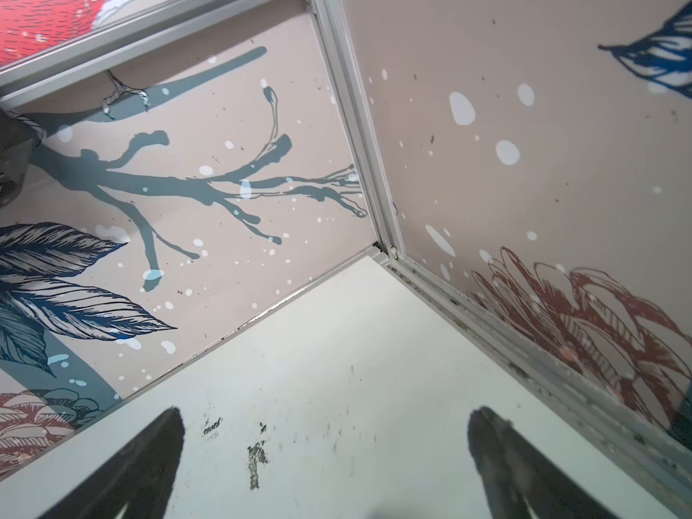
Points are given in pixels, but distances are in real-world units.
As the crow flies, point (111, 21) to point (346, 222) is 421 mm.
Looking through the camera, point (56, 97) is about 336 mm away.
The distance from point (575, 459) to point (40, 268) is 665 mm.
